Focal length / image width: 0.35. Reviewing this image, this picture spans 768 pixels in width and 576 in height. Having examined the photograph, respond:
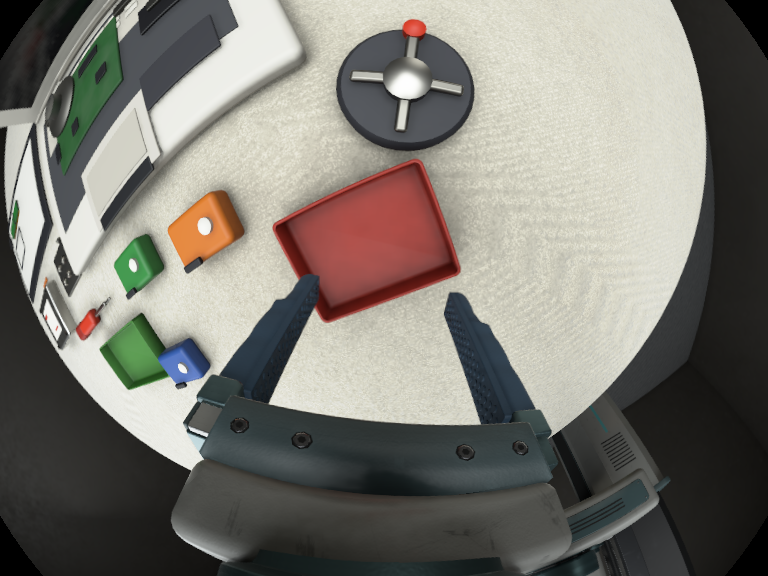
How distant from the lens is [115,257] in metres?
0.24

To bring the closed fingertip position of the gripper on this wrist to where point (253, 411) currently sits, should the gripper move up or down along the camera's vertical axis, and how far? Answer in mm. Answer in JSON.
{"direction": "down", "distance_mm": 25}

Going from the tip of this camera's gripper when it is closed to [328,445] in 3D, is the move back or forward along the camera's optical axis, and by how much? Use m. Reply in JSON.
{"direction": "back", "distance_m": 0.118}

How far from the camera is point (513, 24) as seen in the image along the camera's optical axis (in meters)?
0.14

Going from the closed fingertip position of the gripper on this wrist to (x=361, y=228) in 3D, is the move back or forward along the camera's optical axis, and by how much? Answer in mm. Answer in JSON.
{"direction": "forward", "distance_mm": 59}

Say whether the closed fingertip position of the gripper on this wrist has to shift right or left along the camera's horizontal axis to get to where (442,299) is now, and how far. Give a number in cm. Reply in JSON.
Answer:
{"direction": "right", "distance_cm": 5.7}

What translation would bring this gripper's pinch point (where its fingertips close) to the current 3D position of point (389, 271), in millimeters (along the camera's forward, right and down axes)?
(75, 5, -20)

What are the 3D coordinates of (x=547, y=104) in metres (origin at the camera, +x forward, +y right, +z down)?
(0.175, 0.151, -0.170)

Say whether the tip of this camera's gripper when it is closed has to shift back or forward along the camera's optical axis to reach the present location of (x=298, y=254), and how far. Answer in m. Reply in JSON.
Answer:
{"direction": "forward", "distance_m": 0.063}

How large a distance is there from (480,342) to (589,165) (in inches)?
9.20

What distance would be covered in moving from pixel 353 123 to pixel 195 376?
0.34 metres

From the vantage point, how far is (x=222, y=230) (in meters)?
0.20

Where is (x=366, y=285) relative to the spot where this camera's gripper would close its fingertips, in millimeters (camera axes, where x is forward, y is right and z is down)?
(81, -16, -7)

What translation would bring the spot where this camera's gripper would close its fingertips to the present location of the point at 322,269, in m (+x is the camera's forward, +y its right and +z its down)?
(0.075, -0.056, -0.022)

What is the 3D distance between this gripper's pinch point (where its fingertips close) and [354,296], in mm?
90

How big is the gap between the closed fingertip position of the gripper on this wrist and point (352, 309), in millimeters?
74

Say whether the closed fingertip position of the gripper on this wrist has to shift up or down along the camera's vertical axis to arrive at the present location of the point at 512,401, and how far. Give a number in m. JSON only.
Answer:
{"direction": "down", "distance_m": 0.035}

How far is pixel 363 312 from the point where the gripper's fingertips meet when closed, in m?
0.10

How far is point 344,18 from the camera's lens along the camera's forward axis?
14.9 cm

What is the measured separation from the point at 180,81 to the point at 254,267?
20.6 cm
